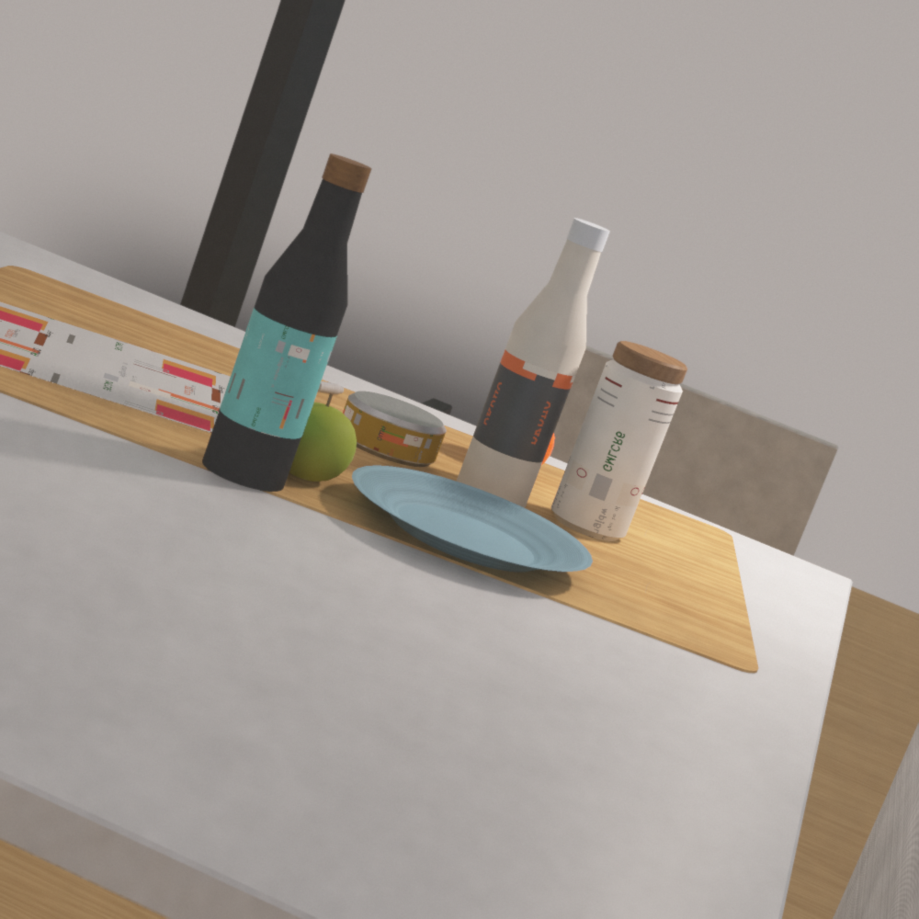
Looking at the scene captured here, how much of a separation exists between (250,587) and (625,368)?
48.6 centimetres

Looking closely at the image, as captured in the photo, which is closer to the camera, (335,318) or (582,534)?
(335,318)

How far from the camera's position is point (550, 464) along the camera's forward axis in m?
1.765

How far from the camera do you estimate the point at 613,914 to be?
0.867 meters

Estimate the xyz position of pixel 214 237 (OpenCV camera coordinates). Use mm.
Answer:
(-583, -528, 4583)

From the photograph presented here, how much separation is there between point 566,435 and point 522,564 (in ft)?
11.754

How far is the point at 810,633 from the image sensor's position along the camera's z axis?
4.918ft

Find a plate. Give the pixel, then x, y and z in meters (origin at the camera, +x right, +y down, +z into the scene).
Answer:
[470, 522], at (0.009, 0.047, 1.431)

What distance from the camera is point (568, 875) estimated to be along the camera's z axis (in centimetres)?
89.1

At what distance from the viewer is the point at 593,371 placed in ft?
15.899

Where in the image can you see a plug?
(330,388)

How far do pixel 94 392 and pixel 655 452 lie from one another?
443 millimetres

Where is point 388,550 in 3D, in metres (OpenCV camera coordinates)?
(-0.048, 0.062, 1.302)

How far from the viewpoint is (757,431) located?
4768 mm

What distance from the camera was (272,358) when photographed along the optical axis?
1.302 meters

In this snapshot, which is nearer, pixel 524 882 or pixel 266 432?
pixel 524 882

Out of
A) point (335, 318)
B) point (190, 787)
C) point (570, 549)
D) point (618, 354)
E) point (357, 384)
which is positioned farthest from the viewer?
point (357, 384)

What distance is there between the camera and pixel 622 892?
89.4cm

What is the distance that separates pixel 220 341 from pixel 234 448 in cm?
45.7
